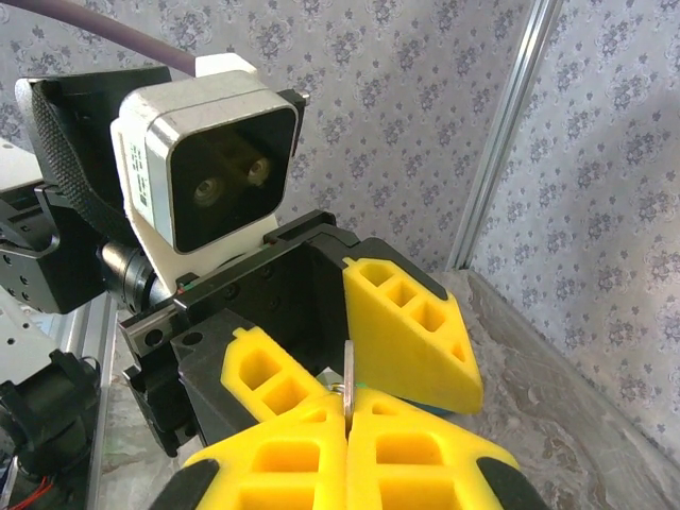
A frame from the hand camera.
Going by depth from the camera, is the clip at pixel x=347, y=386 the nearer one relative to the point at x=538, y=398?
Yep

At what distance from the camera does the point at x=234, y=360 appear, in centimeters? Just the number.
11.5

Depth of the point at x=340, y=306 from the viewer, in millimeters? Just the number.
161

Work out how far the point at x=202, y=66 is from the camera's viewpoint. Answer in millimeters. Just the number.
122

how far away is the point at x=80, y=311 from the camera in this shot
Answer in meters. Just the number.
0.670

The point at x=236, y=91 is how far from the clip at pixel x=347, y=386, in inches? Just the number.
3.3

